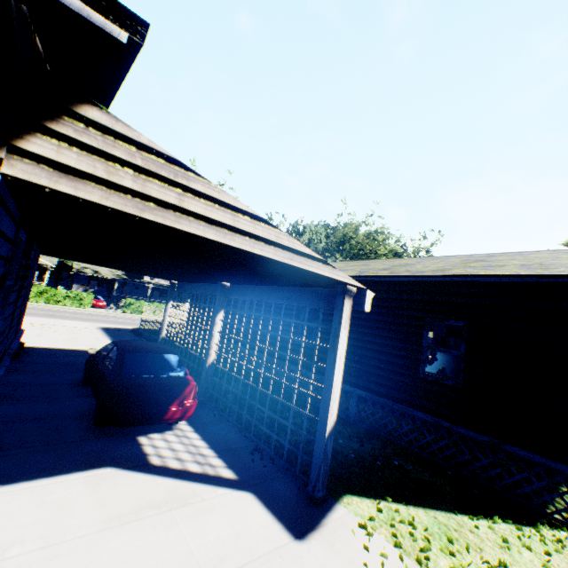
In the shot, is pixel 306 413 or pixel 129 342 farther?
pixel 129 342

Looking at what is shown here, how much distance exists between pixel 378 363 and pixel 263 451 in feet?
14.2

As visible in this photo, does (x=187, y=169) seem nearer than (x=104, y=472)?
Yes

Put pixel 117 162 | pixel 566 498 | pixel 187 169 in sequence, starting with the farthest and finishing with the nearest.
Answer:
pixel 566 498 > pixel 187 169 > pixel 117 162

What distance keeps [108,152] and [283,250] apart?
2234 millimetres

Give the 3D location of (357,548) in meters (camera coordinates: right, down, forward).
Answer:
(1.01, 3.64, 3.91)

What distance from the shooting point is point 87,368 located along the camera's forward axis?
855 centimetres

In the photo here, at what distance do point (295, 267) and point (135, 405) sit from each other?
4491mm

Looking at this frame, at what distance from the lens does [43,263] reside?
1475 inches

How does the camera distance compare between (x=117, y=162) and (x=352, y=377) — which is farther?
(x=352, y=377)

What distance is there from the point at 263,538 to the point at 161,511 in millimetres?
1463

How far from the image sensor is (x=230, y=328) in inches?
621

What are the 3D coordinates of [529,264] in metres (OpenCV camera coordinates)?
(5.87, -0.48, 6.80)

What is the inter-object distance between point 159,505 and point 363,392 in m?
6.27

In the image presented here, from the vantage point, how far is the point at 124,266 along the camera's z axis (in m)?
9.19

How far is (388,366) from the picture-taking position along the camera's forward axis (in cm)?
840

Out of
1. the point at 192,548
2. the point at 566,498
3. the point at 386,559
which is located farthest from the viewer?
the point at 566,498

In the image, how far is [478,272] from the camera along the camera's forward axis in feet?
20.1

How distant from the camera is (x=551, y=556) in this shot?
4410mm

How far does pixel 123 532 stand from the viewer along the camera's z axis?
3.54 m

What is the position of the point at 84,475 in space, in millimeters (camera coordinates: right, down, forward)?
(-3146, 3020, 4484)

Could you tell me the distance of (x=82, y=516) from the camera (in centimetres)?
370

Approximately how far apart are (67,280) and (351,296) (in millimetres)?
74365
